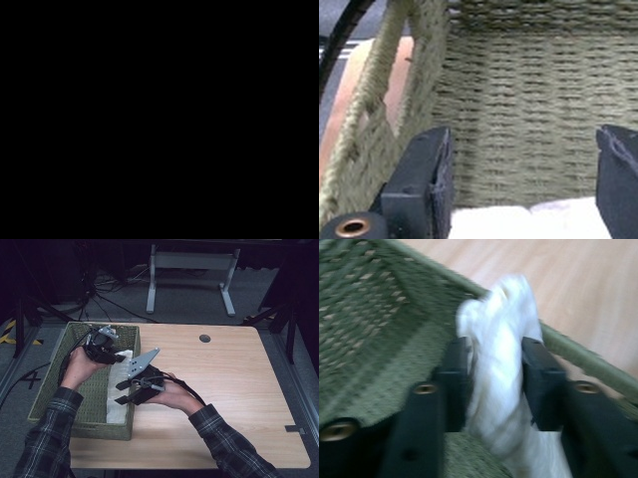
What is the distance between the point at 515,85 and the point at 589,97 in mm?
59

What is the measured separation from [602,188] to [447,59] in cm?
24.7

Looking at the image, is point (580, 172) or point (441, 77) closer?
point (580, 172)

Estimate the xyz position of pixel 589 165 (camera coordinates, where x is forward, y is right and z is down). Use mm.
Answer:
(266, 76, 31)

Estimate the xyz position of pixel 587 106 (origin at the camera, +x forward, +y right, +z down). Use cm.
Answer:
(29.7, 8.3, -1.0)

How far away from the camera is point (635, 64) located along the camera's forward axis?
0.320 meters

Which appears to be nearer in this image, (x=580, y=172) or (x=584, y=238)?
(x=584, y=238)

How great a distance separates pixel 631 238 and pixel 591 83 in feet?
0.788

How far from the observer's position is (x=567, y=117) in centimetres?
29.2

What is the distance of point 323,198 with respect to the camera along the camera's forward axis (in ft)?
0.542

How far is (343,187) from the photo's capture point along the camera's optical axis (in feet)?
0.575

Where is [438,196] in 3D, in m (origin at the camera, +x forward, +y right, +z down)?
(0.080, -0.008, 0.015)

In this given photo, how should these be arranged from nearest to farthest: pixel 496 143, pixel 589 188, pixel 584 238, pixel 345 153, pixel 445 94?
pixel 345 153
pixel 584 238
pixel 589 188
pixel 496 143
pixel 445 94

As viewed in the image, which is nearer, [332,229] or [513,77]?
[332,229]

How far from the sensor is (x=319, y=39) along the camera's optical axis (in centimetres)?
128.7

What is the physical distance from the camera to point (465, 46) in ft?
1.122

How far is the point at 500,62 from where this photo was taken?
329 millimetres

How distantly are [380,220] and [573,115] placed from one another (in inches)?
9.48

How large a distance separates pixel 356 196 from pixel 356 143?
25 millimetres

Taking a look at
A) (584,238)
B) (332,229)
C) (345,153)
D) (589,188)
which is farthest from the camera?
(589,188)

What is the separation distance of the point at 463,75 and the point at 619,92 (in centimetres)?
12.3

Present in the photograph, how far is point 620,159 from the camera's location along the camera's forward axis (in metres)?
0.089

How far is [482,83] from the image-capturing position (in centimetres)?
31.8
